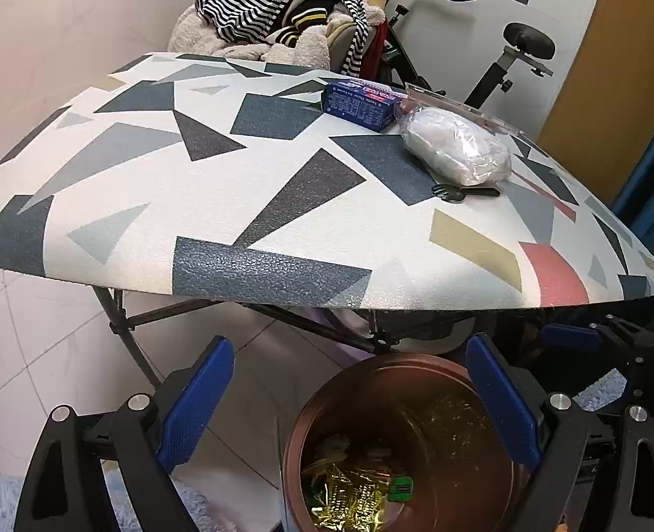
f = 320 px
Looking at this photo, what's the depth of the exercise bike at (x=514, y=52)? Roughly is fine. about 31 in
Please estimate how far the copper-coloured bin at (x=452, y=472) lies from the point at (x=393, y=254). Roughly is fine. about 15 in
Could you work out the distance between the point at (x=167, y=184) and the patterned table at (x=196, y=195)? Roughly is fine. about 1 in
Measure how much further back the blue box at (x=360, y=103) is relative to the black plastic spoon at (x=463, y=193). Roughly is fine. about 2 in
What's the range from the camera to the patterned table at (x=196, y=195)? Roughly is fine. about 8 in
